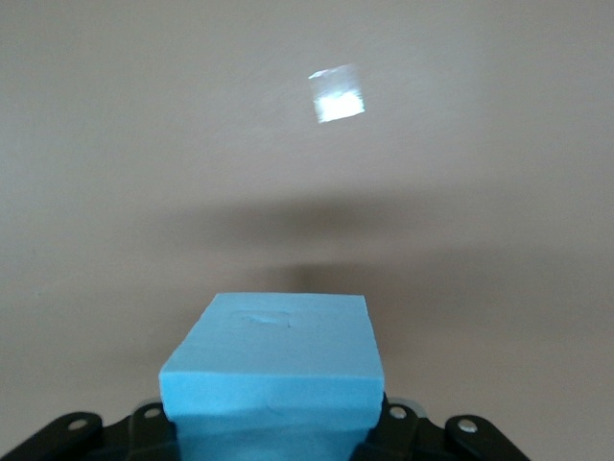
* **the spot at (301, 173) farther than the spot at (289, 366) by:** 12.8 cm
* **the blue block near (273, 369) observed depth:** 10.7 cm
* **the spot at (331, 123) observed depth:** 22.8 cm
